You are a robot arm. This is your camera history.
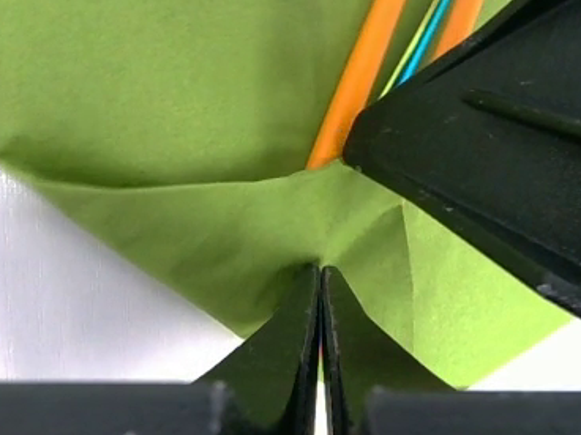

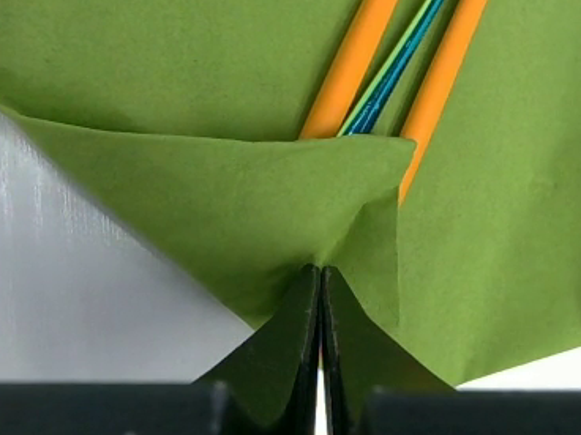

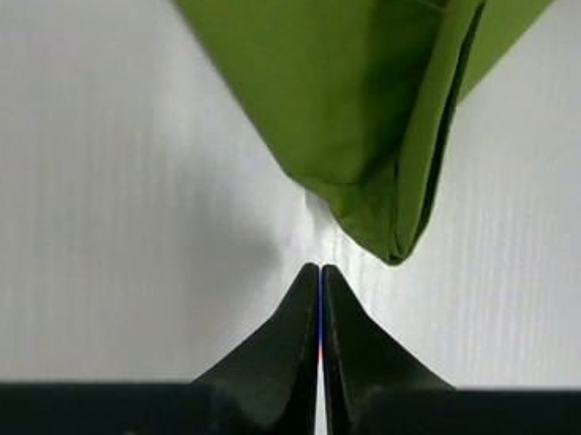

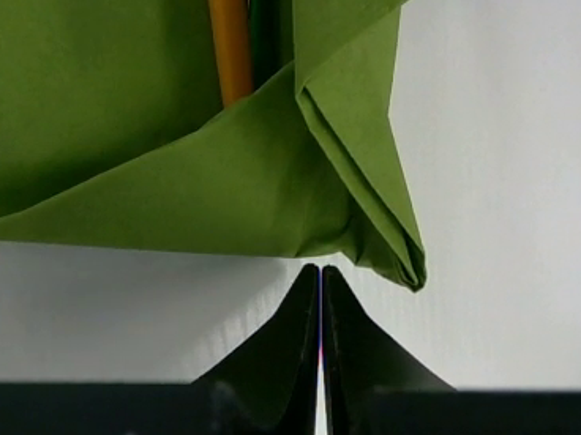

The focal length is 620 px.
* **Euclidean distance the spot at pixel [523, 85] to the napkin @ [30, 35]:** 149 mm
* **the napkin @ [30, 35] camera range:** 119 mm
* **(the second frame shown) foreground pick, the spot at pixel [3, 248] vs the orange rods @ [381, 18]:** the spot at pixel [3, 248]
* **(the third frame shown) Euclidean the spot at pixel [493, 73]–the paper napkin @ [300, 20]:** 63 mm
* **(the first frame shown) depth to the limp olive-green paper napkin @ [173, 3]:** 131 mm
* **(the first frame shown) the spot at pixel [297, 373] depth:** 86 mm
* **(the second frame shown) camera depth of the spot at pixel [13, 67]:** 114 mm
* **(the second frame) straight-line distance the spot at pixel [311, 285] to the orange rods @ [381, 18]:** 67 mm
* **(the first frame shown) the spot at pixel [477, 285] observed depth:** 188 mm
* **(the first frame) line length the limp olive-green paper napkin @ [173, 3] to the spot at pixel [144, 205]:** 43 mm
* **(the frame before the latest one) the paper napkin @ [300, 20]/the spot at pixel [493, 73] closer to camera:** the paper napkin @ [300, 20]
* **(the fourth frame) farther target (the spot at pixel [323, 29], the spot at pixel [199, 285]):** the spot at pixel [199, 285]
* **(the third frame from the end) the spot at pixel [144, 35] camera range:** 124 mm
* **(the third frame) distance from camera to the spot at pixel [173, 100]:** 154 mm
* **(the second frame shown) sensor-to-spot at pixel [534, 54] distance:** 179 mm
